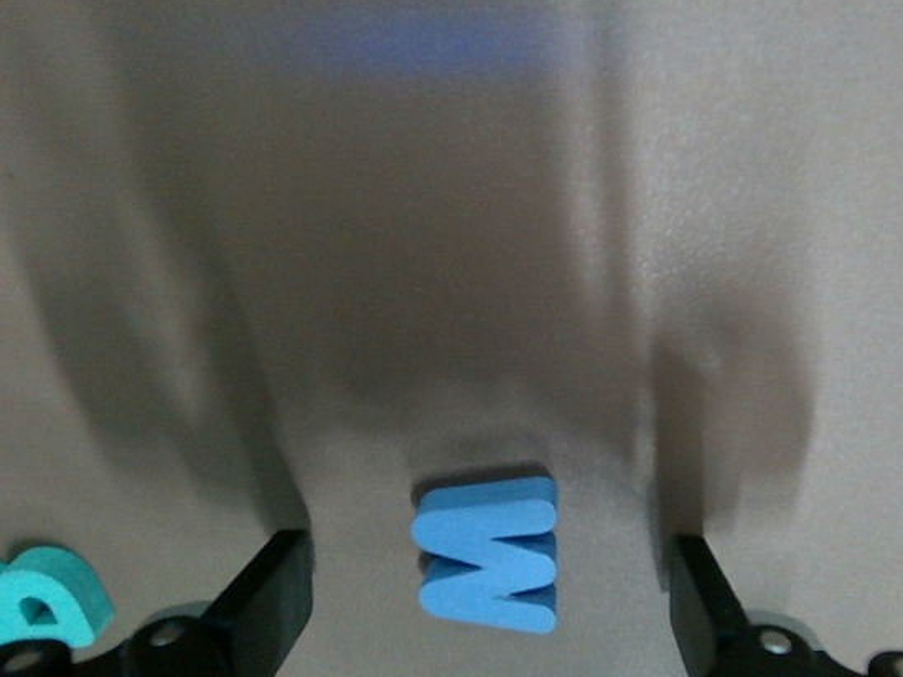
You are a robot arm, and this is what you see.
hmm, the teal letter located at (40, 592)... left of my hand or right?
[A] right
[B] left
Answer: [B]
What is the up/down distance the TCP must travel in the tool frame to align with the blue letter located at (485, 554), in m?
Answer: 0.015 metres up
